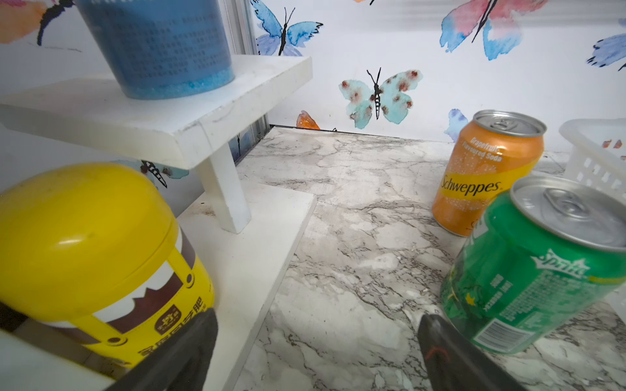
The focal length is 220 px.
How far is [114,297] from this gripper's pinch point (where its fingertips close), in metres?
0.10

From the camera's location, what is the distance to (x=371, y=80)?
41.8 centimetres

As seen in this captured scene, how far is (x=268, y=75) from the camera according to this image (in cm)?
14.7

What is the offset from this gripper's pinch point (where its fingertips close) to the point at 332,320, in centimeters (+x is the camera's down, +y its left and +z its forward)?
(4.6, -1.4, 9.1)

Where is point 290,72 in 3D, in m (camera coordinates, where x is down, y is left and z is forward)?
(-0.089, 0.019, 0.163)

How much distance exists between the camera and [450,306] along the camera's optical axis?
0.17 metres

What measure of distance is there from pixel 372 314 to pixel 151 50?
220 millimetres

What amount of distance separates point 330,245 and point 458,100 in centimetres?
35.7

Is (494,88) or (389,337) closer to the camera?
(389,337)

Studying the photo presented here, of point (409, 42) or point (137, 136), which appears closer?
point (137, 136)

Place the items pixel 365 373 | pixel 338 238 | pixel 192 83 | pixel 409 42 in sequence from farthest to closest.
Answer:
pixel 409 42
pixel 338 238
pixel 365 373
pixel 192 83

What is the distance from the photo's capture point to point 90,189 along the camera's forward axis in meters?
0.10

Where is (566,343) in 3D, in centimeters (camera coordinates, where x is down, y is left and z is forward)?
(10.4, -19.4, 16.9)

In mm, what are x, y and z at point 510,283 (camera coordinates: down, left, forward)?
(45, -110, 124)

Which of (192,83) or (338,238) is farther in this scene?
(338,238)

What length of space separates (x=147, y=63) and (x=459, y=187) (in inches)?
10.11

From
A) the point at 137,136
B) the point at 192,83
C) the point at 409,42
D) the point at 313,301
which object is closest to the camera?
the point at 137,136

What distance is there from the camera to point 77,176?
4.09 inches

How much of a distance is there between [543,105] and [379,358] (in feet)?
1.53

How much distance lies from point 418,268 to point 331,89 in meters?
0.36

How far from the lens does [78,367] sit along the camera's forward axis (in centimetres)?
12.0

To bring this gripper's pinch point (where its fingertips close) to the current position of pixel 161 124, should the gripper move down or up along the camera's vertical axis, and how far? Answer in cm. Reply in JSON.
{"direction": "up", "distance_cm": 8.0}

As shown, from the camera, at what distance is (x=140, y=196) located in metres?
0.11

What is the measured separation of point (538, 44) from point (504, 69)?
45 millimetres

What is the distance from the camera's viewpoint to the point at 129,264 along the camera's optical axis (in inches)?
4.20

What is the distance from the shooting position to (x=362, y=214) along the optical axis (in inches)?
10.98

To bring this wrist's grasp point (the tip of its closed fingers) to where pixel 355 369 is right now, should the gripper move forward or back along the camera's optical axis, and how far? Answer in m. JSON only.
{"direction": "forward", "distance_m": 0.066}
